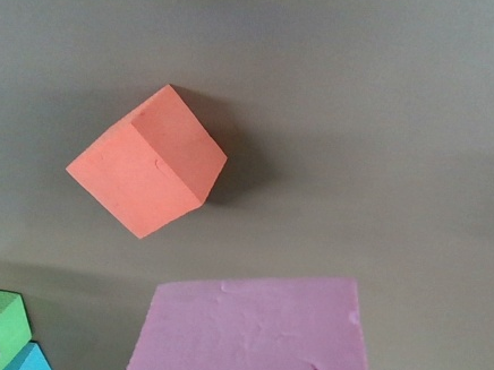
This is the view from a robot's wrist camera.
The orange block measures 8.0 centimeters across.
